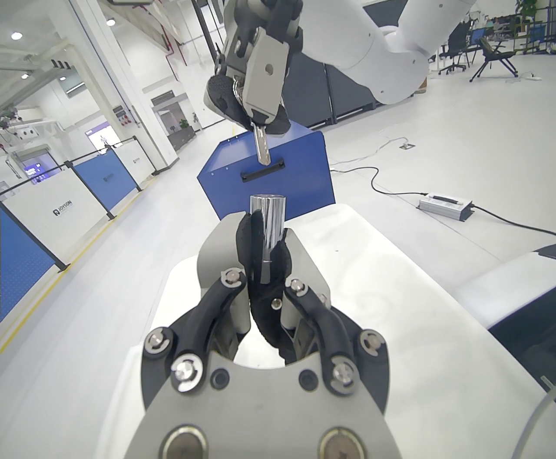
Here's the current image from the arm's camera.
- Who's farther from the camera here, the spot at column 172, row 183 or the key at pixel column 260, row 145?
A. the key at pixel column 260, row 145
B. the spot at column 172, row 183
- B. the spot at column 172, row 183
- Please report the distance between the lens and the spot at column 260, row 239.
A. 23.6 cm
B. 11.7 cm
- B. 11.7 cm
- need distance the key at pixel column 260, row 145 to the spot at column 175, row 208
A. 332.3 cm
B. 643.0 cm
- A. 332.3 cm
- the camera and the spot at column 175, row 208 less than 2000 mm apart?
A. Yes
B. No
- B. No
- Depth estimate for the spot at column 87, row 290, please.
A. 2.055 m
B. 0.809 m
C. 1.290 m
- A. 2.055 m
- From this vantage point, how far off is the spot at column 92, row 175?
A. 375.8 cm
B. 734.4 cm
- A. 375.8 cm
